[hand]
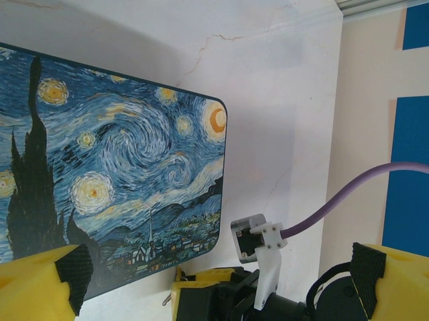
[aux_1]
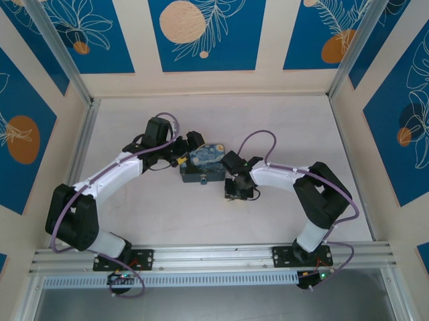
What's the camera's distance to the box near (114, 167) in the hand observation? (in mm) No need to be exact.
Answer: 152
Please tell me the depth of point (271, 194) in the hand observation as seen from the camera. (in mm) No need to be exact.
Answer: 450
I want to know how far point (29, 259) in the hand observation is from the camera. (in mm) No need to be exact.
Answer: 79
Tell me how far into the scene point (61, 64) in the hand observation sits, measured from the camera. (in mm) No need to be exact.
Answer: 126
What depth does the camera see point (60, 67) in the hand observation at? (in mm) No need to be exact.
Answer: 126
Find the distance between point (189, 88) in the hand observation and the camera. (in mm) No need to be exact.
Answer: 291
